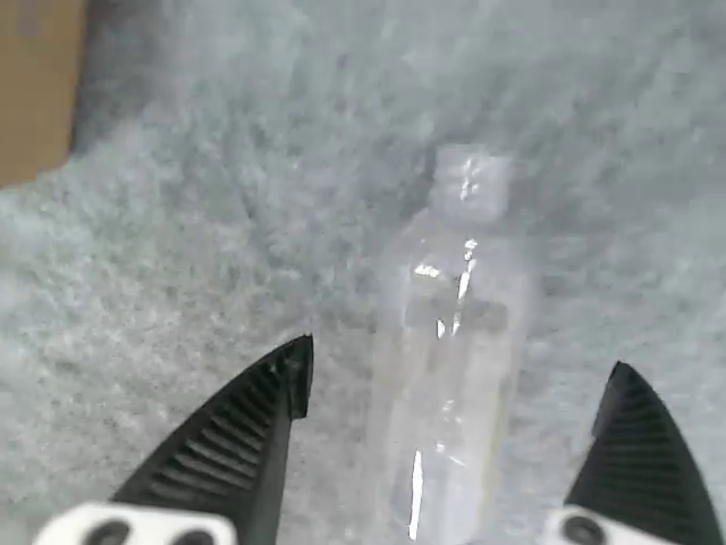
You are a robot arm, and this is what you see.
From the camera's viewpoint, the closer of the spot at x=207, y=335 and the spot at x=149, y=472 is the spot at x=149, y=472.
From the camera's viewpoint, the closer of the spot at x=356, y=380 and the spot at x=323, y=27 is the spot at x=323, y=27.
Along the camera's viewing axis, the spot at x=52, y=212 is 15 cm out.
The camera is separated from the spot at x=587, y=214 by 15 cm.
The distance between the lens and the spot at x=138, y=375 is 17 cm.
